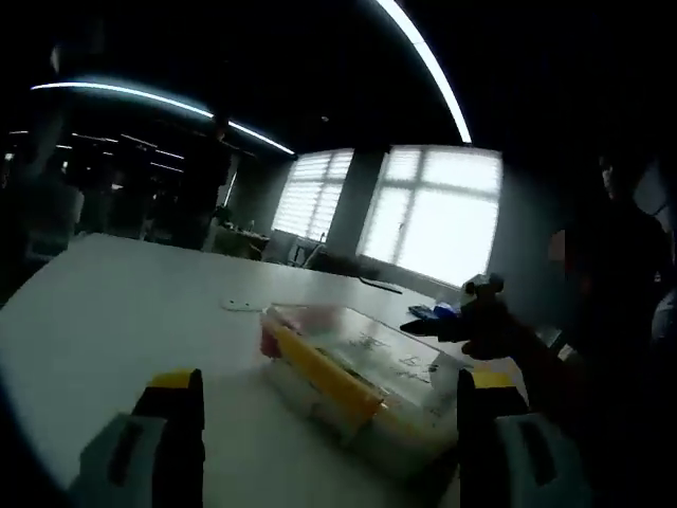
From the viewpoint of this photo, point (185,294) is 0.4 metres away.
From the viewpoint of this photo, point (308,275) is 1.1 metres away.
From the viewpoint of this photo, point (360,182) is 3.3 metres away.
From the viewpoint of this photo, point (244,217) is 5.5 metres away.
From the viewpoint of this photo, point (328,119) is 2.8 metres away.
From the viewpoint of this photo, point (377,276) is 2.9 metres away.
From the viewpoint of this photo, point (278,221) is 4.6 metres away.
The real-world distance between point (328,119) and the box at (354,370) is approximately 3.5 metres.
